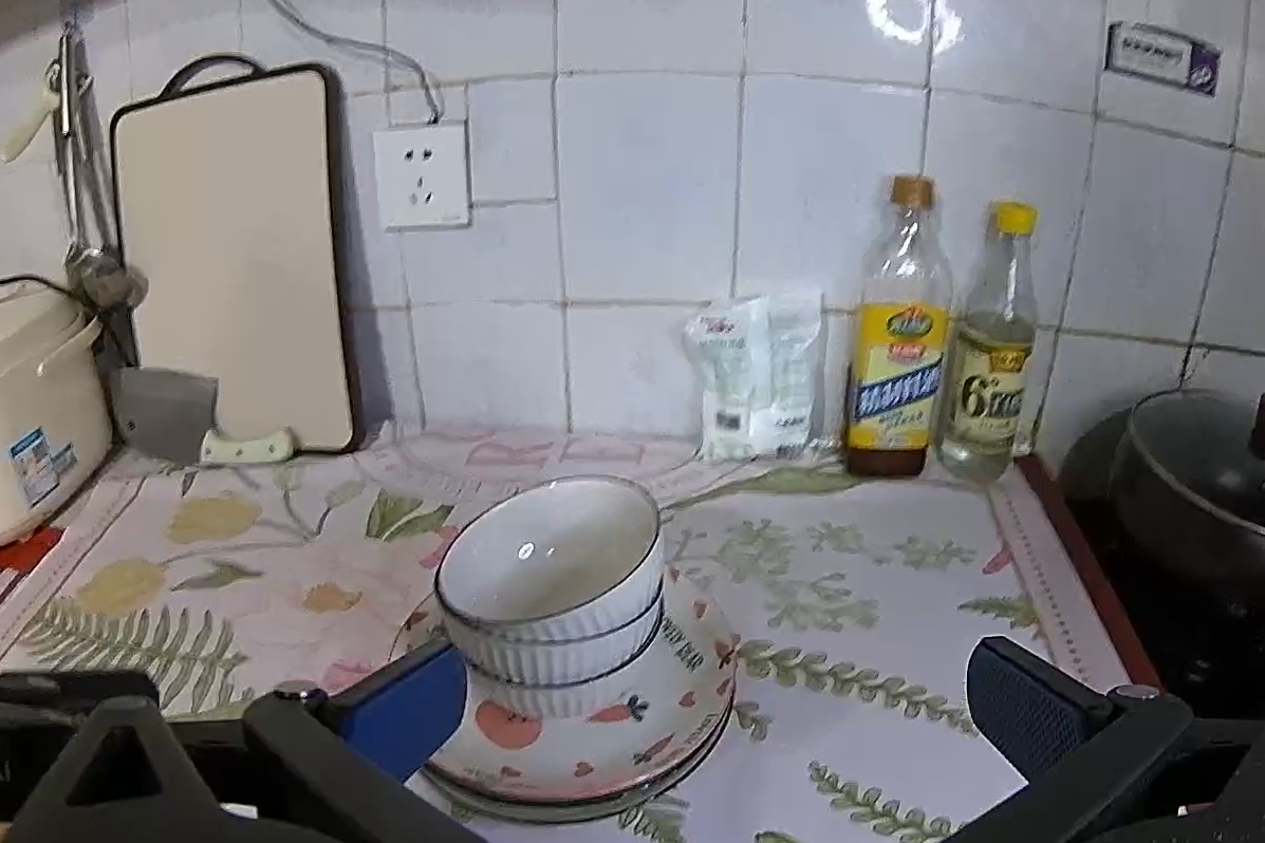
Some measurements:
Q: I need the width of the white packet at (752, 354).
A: Around 10.1 centimeters.
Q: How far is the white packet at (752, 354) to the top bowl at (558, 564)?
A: Around 30.2 centimeters.
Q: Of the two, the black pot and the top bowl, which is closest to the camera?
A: The top bowl.
